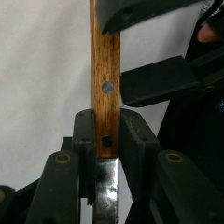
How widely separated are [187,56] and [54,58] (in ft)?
0.422

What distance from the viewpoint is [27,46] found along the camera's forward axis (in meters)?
0.150

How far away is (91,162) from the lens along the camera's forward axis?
0.074 metres

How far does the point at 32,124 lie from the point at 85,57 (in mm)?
68

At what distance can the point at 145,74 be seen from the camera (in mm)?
123

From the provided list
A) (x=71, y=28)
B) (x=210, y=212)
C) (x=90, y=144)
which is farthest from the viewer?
(x=71, y=28)

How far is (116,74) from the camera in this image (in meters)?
0.088

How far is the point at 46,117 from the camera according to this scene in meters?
0.145

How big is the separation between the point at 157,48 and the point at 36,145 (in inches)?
5.26

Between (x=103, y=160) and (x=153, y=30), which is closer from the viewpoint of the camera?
(x=103, y=160)

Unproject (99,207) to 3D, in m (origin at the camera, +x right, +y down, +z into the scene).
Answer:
(-0.006, 0.044, 0.092)

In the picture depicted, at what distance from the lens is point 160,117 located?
17.7 cm

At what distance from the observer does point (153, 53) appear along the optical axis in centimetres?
18.6

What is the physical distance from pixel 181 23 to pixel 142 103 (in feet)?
0.417

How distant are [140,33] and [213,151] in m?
0.130

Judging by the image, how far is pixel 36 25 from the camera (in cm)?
15.5

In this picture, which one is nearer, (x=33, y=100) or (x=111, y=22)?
(x=111, y=22)

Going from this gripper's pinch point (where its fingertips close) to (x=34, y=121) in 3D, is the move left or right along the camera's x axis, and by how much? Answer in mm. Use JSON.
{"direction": "left", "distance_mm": 53}

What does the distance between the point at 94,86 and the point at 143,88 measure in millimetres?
40

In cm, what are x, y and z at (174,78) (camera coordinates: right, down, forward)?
(3.4, -1.9, 11.7)

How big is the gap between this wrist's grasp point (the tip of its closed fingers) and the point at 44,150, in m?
0.056

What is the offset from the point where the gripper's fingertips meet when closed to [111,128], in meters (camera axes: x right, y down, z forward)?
(0.003, 0.000, -0.023)

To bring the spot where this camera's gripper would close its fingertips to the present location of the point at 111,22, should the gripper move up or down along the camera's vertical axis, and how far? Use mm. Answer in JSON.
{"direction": "up", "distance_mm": 36}

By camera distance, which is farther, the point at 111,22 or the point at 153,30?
the point at 153,30

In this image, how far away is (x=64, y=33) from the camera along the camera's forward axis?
162mm

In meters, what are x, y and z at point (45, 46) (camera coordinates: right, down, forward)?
(-0.053, -0.051, 0.154)

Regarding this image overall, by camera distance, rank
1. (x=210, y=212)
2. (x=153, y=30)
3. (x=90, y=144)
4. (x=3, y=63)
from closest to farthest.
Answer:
1. (x=210, y=212)
2. (x=90, y=144)
3. (x=3, y=63)
4. (x=153, y=30)
